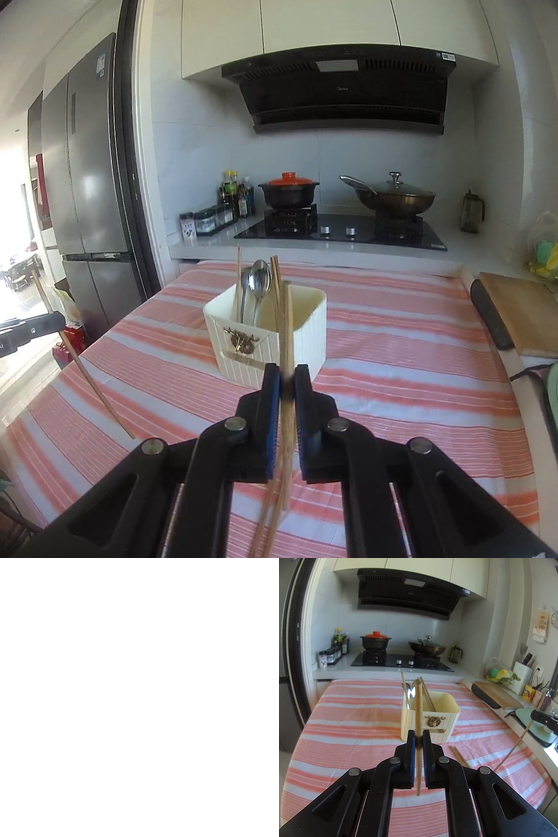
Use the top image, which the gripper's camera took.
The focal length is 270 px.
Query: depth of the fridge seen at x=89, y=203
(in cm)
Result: roughly 99.6cm
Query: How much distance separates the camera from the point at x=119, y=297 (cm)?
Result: roughly 116.9cm
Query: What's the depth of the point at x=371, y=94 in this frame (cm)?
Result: roughly 88.3cm
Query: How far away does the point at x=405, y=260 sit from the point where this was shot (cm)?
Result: roughly 72.2cm
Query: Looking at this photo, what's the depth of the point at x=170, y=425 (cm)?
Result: roughly 33.0cm
